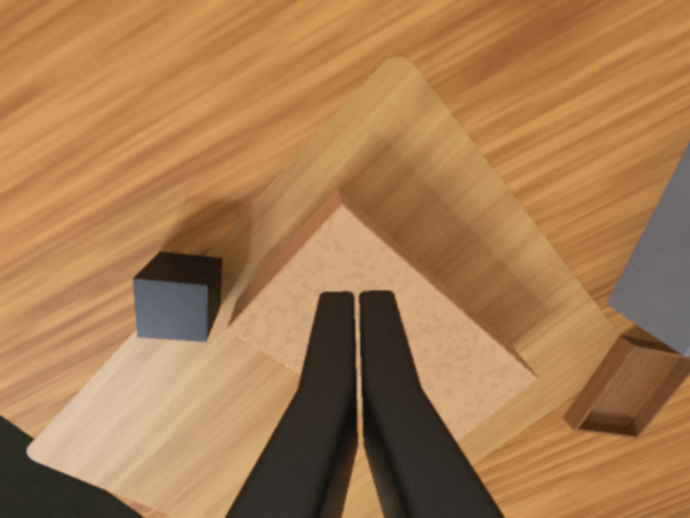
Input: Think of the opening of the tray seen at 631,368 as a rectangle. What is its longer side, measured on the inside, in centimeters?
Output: 6.2 centimeters.
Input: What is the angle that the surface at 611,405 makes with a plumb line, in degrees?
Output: 90 deg.
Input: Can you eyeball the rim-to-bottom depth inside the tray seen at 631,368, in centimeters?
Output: 0.8 centimeters.
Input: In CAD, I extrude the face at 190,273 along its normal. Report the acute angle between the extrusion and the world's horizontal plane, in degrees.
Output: 0 deg.
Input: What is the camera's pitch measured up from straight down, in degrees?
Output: 25 deg.
